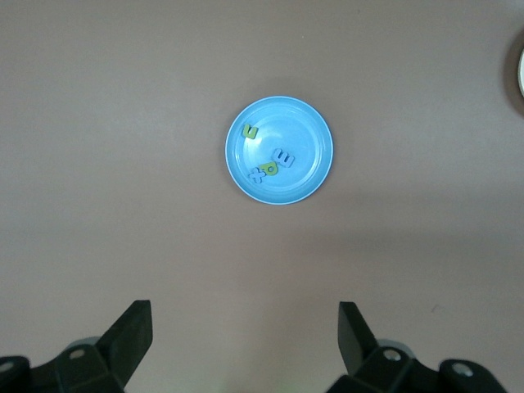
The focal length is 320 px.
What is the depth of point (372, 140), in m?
0.608
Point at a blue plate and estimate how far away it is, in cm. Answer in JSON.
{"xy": [279, 142], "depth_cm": 60.6}
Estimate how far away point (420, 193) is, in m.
0.622
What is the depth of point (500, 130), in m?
0.602
